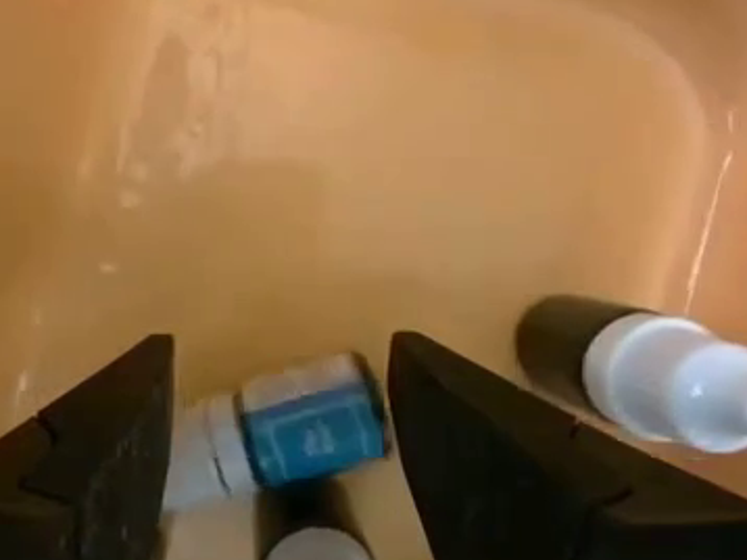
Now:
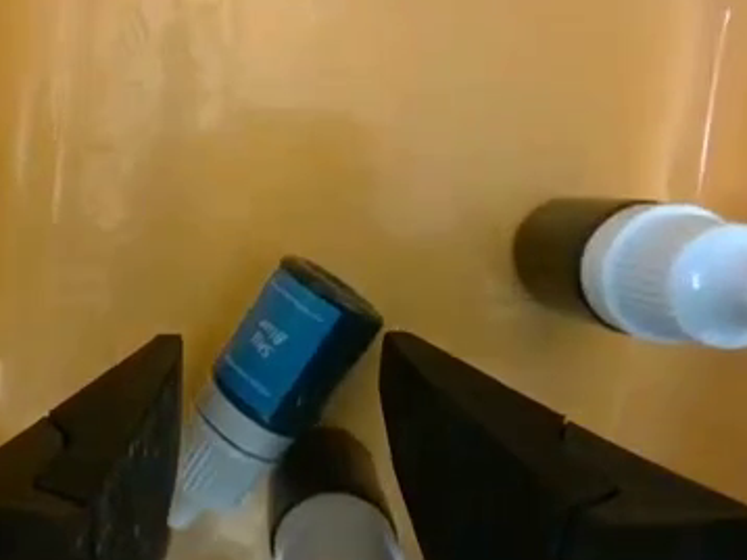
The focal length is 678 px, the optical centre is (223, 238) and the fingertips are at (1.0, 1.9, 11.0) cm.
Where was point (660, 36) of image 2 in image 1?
[667, 165]
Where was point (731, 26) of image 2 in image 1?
[730, 168]
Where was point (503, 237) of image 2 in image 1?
[506, 322]
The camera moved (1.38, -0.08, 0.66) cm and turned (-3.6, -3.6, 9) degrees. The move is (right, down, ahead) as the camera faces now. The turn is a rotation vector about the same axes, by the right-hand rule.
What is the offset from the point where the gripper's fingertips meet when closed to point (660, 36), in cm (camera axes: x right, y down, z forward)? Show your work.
Match in image 1: (667, 165)
Lens distortion: small
Without the rotation = (667, 165) rotated by (3.6, 3.6, -9) degrees = (715, 41)
Shift in x = 715 − 660 = 55 px
Pixels from centre = 715 − 223 = 492 px
Depth = (focal length × move right − pixels from centre × move ahead) / shift = (678 × 1.38 − 492 × 0.66) / 55 = (935.64 − 324.72) / 55 = 610.92 / 55 = 11.1 cm
Right of the camera = (x − centre x) × depth / focal length = (660 − 223) × 11.1 / 678 = 7.2 cm
Down from the camera = (y − centre y) × depth / focal length = (36 − 238) × 11.1 / 678 = -3.3 cm
From the fingertips = (right, down, depth) − fingertips = (7.2, -3.3, 11.1) − (1.0, 1.9, 11.0) = (6.2, -5.2, 0.1) cm
Is that point where the fingertips would close? no
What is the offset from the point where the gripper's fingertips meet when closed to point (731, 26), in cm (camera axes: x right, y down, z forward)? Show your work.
Match in image 1: (730, 168)
Lens distortion: small
Without the rotation = (730, 168) rotated by (3.6, 3.6, -9) degrees = (785, 33)
Shift in x = 785 − 731 = 54 px
Pixels from centre = 785 − 223 = 562 px
Depth = (focal length × move right − pixels from centre × move ahead) / shift = (678 × 1.38 − 562 × 0.66) / 54 = (935.64 − 370.92) / 54 = 564.72 / 54 = 10.5 cm
Right of the camera = (x − centre x) × depth / focal length = (731 − 223) × 10.5 / 678 = 7.9 cm
Down from the camera = (y − centre y) × depth / focal length = (26 − 238) × 10.5 / 678 = -3.3 cm
From the fingertips = (right, down, depth) − fingertips = (7.9, -3.3, 10.5) − (1.0, 1.9, 11.0) = (6.9, -5.2, -0.5) cm
Is that point where the fingertips would close? no
